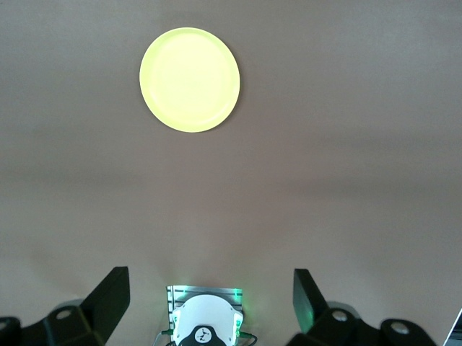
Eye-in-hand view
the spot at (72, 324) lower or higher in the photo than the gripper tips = lower
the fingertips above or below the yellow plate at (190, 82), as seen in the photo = below
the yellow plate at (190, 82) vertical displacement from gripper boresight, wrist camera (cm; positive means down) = -19.0
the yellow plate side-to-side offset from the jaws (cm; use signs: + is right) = -6.6
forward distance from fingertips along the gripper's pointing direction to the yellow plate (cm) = 38.8
